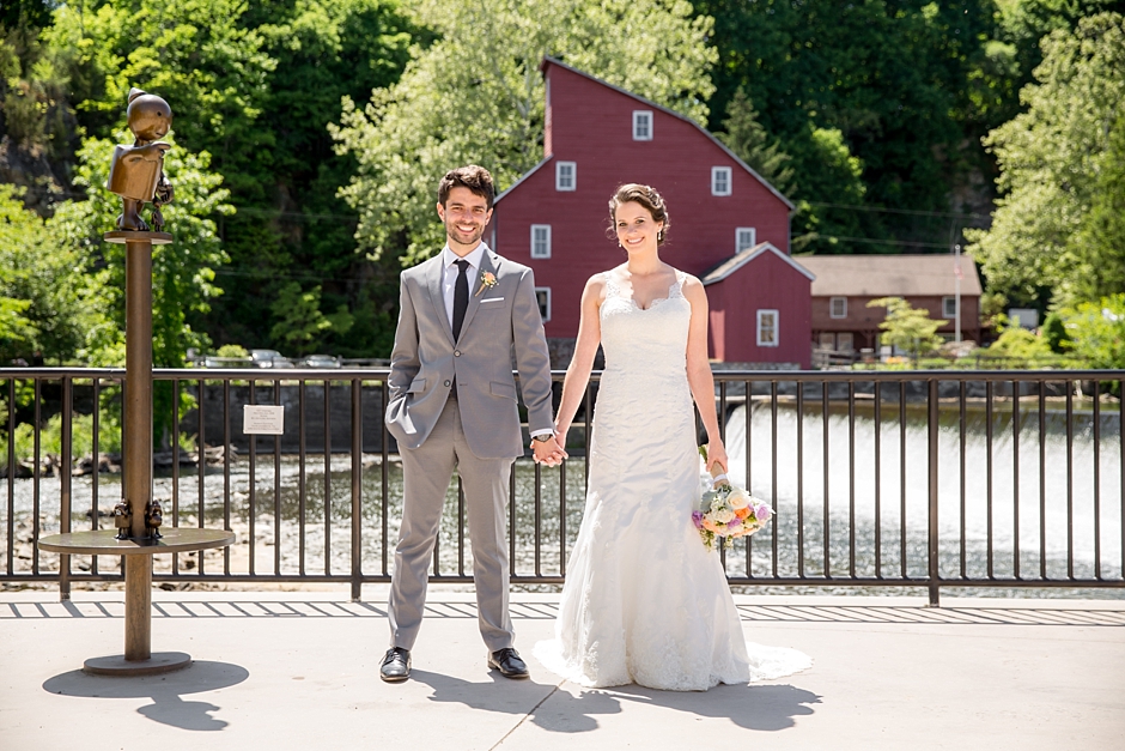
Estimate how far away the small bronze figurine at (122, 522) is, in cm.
444.5
